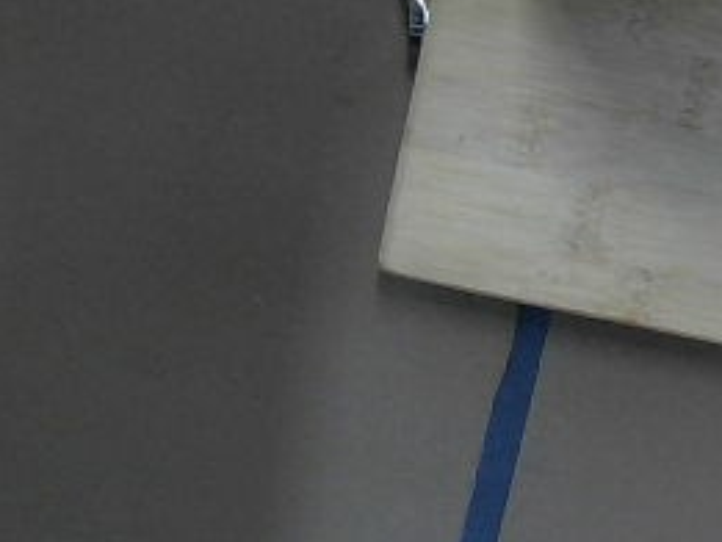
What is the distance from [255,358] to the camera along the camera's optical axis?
35.4 cm

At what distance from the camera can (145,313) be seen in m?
0.35

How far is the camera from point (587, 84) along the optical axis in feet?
1.06

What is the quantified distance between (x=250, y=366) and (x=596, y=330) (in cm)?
9.2

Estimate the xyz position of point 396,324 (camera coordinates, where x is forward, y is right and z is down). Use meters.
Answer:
(0.347, 0.010, 0.014)

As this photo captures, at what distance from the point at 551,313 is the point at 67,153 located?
134 millimetres

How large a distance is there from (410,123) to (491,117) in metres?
0.02

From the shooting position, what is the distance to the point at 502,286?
1.101 feet

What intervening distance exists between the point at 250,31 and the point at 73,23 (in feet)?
0.15

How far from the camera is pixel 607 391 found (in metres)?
0.34

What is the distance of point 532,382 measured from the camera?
34.5 cm

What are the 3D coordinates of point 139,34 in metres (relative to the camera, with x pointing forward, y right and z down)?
(0.344, -0.057, -0.062)

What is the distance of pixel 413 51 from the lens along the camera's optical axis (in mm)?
335

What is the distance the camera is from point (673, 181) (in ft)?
1.07

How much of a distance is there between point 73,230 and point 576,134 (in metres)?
0.14

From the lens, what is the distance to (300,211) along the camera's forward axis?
346 millimetres

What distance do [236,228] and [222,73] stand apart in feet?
0.14

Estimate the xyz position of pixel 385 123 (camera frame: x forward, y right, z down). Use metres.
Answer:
(0.339, 0.006, -0.039)
